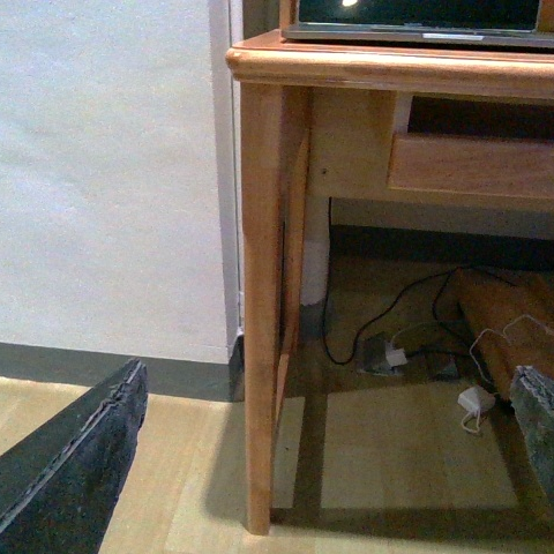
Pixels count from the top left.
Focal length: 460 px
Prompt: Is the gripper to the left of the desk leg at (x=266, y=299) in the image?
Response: nope

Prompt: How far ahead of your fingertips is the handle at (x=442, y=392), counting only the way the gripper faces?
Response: no handle in view

